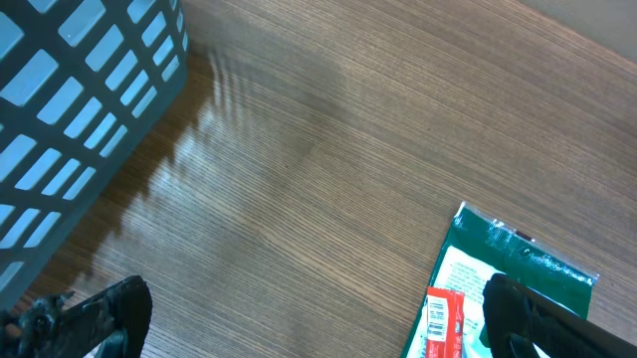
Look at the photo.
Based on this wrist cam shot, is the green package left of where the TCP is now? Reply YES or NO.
NO

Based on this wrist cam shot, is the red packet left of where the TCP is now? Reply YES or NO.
NO

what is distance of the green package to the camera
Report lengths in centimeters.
29.3 cm

